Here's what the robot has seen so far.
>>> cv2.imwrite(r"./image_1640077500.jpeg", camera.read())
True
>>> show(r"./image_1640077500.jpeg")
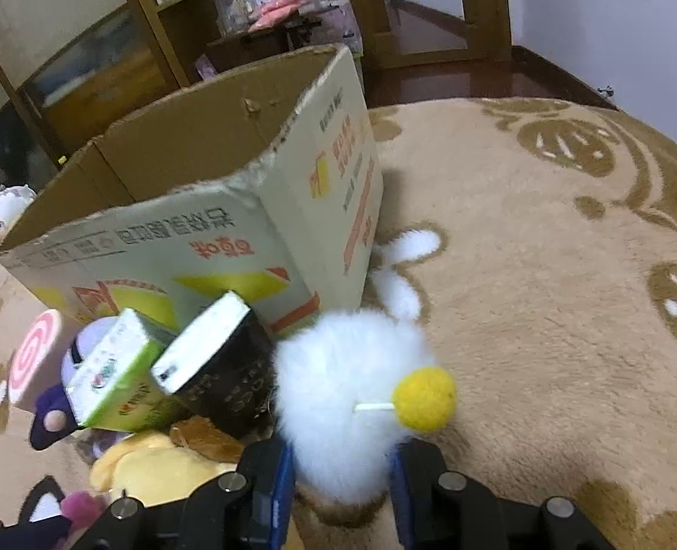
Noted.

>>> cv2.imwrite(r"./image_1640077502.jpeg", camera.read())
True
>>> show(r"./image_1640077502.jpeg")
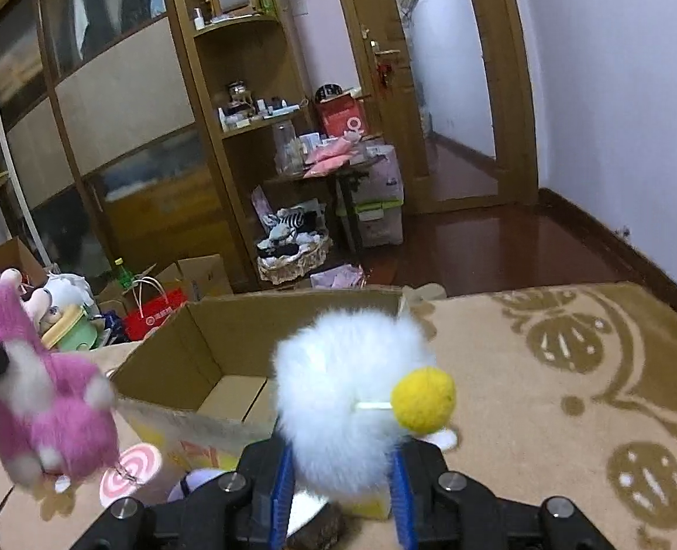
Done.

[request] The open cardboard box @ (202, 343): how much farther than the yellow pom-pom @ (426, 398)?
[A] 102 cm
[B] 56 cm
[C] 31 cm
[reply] C
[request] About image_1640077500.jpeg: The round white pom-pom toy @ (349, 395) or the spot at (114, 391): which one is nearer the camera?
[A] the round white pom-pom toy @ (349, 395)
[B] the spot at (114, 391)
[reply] A
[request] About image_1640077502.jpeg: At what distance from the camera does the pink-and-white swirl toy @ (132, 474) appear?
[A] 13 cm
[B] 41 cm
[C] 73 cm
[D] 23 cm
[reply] D
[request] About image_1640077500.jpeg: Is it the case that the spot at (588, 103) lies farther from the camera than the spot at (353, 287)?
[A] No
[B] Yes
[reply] B
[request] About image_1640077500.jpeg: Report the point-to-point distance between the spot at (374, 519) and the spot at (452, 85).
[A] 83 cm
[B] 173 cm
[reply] B
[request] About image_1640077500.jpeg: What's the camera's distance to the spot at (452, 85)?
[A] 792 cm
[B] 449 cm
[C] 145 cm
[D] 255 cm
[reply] C
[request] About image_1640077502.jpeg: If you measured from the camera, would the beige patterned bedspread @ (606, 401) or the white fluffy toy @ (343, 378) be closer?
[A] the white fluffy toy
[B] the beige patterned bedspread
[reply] A
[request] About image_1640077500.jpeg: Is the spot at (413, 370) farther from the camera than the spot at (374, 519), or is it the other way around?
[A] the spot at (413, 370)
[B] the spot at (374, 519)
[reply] B
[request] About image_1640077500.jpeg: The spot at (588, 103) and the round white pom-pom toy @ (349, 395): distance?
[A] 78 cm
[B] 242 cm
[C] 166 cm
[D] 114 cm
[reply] C
